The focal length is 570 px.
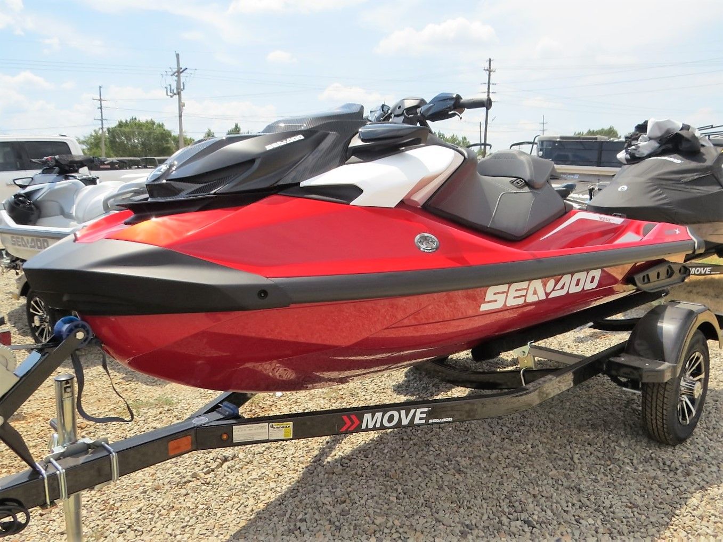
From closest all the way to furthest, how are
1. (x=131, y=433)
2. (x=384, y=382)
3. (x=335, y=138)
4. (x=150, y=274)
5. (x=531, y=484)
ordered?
1. (x=150, y=274)
2. (x=335, y=138)
3. (x=531, y=484)
4. (x=131, y=433)
5. (x=384, y=382)

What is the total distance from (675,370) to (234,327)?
207cm

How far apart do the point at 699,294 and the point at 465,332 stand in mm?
4668

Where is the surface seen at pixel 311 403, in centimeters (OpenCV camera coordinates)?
(-29, 76, 325)

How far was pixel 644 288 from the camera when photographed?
298 centimetres

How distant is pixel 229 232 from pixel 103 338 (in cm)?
50

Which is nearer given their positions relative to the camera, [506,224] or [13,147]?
[506,224]

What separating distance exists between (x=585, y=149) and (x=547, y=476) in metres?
8.87

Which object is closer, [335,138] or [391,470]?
[335,138]

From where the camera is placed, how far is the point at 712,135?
736cm

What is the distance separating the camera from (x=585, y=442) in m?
2.85

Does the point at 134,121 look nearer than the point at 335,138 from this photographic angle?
No

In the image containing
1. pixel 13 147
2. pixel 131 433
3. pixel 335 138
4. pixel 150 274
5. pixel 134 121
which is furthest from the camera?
pixel 134 121

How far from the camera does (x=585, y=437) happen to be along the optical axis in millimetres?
2900

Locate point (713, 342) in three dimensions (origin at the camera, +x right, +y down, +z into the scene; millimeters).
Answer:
(2674, 547, 4320)

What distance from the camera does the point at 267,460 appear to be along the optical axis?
8.68ft

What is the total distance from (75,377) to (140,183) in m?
2.71

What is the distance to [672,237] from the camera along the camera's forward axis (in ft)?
9.85

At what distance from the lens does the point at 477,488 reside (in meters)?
2.45

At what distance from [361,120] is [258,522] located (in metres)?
1.59

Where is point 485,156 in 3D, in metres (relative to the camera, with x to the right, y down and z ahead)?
(0.66, -0.61, 3.03)

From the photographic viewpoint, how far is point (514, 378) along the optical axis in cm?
288

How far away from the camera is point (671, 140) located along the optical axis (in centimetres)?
479
